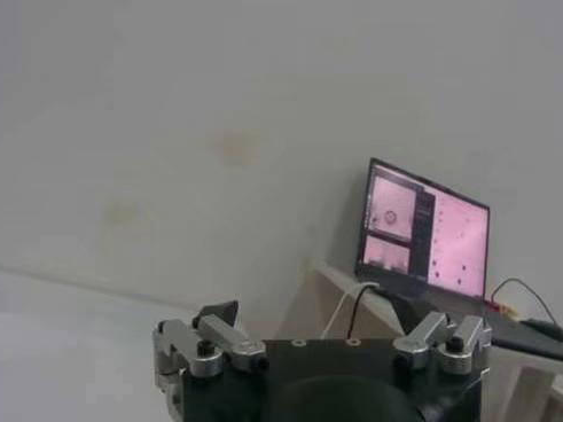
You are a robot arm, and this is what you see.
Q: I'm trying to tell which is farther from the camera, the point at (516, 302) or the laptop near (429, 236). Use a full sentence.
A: Of the point at (516, 302) and the laptop near (429, 236), the one sitting further away is the point at (516, 302).
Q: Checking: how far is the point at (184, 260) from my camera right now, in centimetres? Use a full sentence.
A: The point at (184, 260) lies at roughly 73.2 cm from the camera.
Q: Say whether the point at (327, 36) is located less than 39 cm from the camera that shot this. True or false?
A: False
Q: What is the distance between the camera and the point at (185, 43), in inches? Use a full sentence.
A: The camera sees the point at (185, 43) at a depth of 27.4 in.
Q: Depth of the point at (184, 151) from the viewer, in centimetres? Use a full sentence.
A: The point at (184, 151) is at a depth of 71.4 cm.
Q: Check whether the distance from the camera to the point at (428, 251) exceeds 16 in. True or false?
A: True
